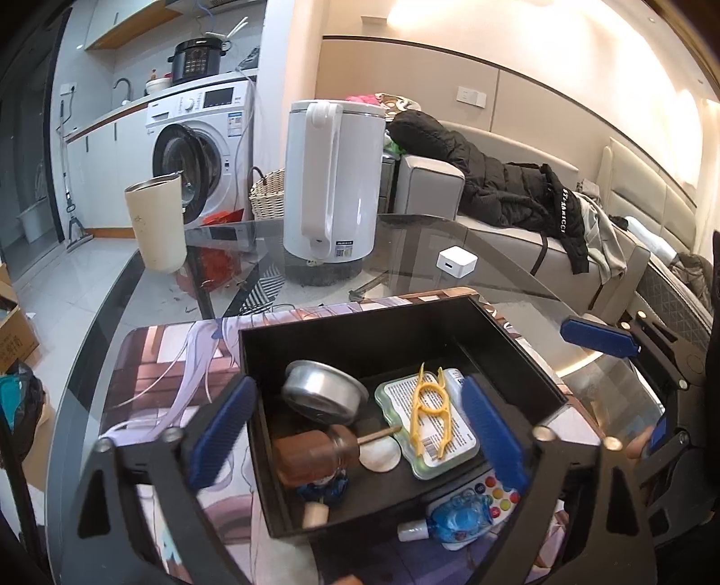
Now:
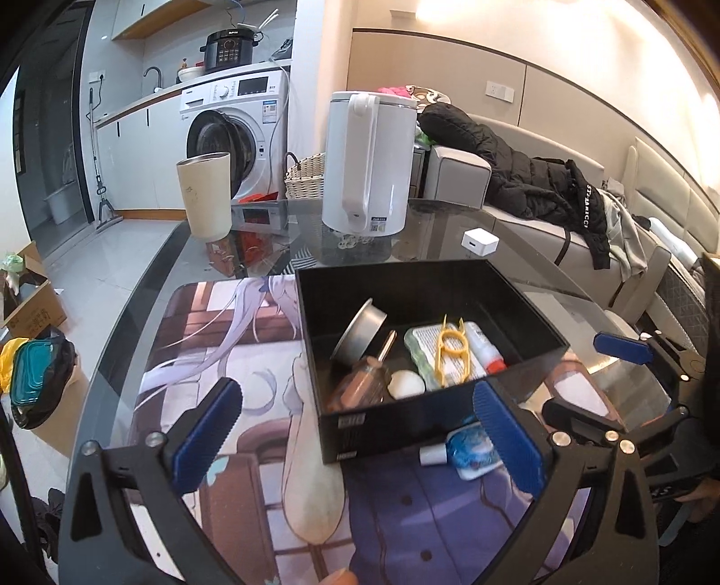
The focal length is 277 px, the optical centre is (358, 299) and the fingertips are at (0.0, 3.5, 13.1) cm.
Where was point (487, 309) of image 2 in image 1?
[470, 352]
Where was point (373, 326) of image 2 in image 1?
[336, 394]
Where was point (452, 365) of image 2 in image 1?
[432, 426]
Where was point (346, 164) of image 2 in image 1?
[305, 182]
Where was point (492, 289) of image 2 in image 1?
[475, 329]
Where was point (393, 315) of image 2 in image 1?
[361, 366]
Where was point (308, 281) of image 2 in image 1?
[255, 341]
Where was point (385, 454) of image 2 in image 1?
[359, 531]
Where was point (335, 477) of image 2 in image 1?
[306, 558]
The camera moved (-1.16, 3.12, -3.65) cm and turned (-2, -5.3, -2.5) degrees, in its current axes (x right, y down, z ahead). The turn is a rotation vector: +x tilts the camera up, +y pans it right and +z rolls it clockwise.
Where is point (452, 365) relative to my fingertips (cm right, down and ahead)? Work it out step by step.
Match in image 1: (432, 426)
Lens distortion: too large to triangulate
Estimated depth ≈ 20.3 cm
Right of the camera ≈ 7.4 cm
Down from the camera ≈ 5.1 cm
Offset = (right, down, depth) - fingertips = (7.4, 5.1, 20.3) - (0.0, 3.5, 13.1) = (7.4, 1.6, 7.2) cm
If I closed now, would that point be between the fingertips? no
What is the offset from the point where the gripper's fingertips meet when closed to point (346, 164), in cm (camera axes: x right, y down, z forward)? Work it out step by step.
Match in image 1: (305, 182)
Lens distortion: too large to triangulate
Estimated depth ≈ 30.8 cm
Right of the camera ≈ -1.4 cm
Down from the camera ≈ -16.4 cm
Offset = (right, down, depth) - fingertips = (-1.4, -16.4, 30.8) - (0.0, 3.5, 13.1) = (-1.4, -19.9, 17.7) cm
If I closed now, would that point be between the fingertips? no
